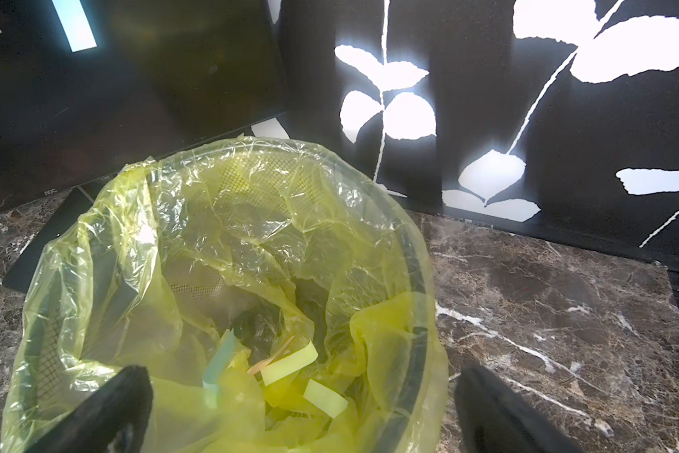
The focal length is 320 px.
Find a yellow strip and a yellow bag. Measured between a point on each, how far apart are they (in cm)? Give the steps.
Yellow strip: at (302, 357), depth ≈ 36.7 cm
Yellow bag: at (245, 237), depth ≈ 32.9 cm
Gap across the image ≈ 14.6 cm
Depth gap = 36.7 − 32.9 = 3.8 cm
Total distance = √(gap across the image² + depth gap²) = √(14.6² + 3.8²) = 15.1 cm
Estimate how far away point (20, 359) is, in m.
0.175
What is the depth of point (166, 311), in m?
0.268
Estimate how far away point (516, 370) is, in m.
0.383
